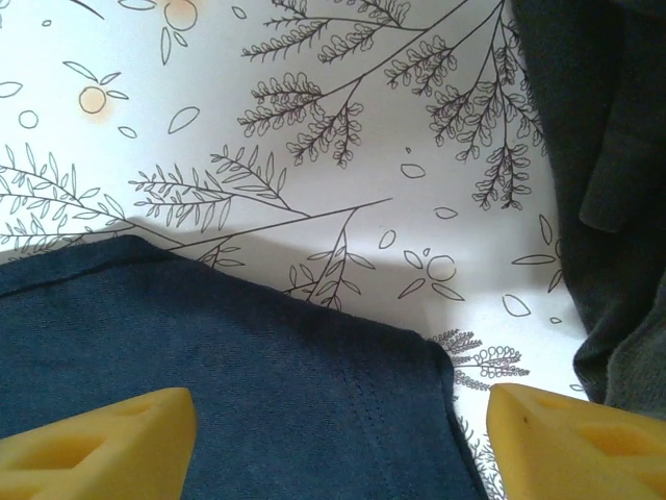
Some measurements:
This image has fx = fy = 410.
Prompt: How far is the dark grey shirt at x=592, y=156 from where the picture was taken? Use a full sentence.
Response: The scene depth at the dark grey shirt at x=592, y=156 is 0.10 meters.

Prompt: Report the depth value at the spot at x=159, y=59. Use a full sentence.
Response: The distance between the lens and the spot at x=159, y=59 is 0.12 meters.

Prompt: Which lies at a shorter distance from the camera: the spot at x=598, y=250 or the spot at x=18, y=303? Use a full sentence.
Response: Checking the spot at x=598, y=250 against the spot at x=18, y=303, the one with less depth is the spot at x=598, y=250.

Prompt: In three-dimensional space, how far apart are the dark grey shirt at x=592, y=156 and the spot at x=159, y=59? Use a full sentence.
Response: Measured in 3D, the distance from the dark grey shirt at x=592, y=156 to the spot at x=159, y=59 is 0.12 meters.

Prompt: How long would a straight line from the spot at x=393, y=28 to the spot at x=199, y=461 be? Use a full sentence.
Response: Measured point to point, the spot at x=393, y=28 and the spot at x=199, y=461 are 0.14 meters apart.

